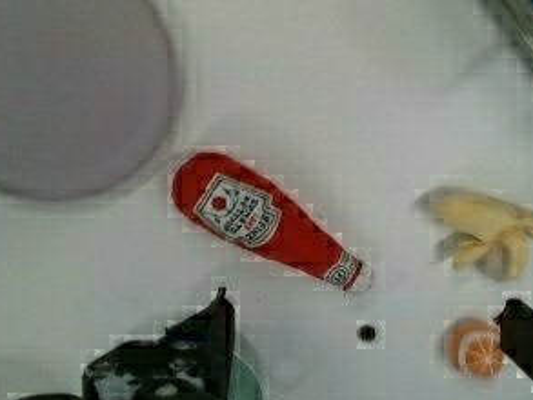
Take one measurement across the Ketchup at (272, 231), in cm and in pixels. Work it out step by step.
Real size ≈ 5.8 cm
Endpoints: (259, 253), (291, 200)
Size in the image = √((291 − 259)² + (253 − 200)²) = 62 px
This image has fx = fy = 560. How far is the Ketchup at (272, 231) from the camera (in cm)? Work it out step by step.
Depth = focal length × real size ÷ size in the image = 560 × 5.8 ÷ 62 = 52.4 cm
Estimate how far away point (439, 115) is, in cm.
56.6
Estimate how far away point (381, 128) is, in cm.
56.3
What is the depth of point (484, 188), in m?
0.559
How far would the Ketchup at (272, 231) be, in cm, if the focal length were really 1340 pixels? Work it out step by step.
Depth = focal length × real size ÷ size in the image = 1340 × 5.8 ÷ 62 = 125.4 cm
